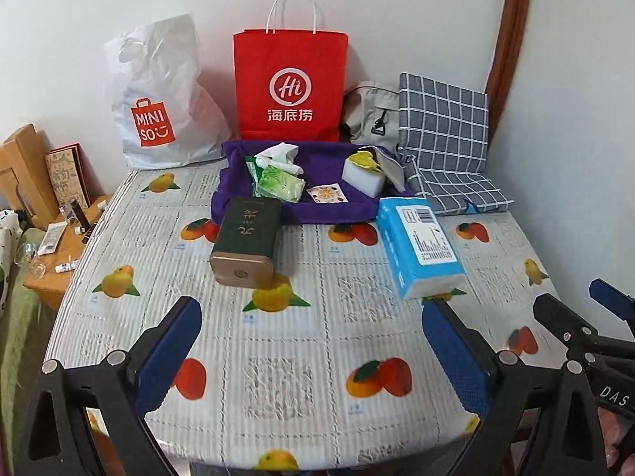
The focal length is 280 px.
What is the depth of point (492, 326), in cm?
33.3
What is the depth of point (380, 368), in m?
0.295
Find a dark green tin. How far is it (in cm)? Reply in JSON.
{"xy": [247, 242], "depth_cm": 34.3}
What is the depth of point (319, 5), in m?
0.489
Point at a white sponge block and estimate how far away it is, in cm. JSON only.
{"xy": [363, 175], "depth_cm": 49.6}
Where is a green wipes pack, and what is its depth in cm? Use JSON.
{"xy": [281, 186], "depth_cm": 45.9}
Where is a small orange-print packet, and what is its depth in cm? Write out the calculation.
Pixel: (328, 194)
Edge pixels: (310, 196), (343, 192)
Span in the image = √((343 - 310)² + (196 - 192)²) = 33 px
Real span ≈ 6.3 cm
Depth = focal length · real span / span in the image = 280 · 6.3 / 33 = 53.5 cm
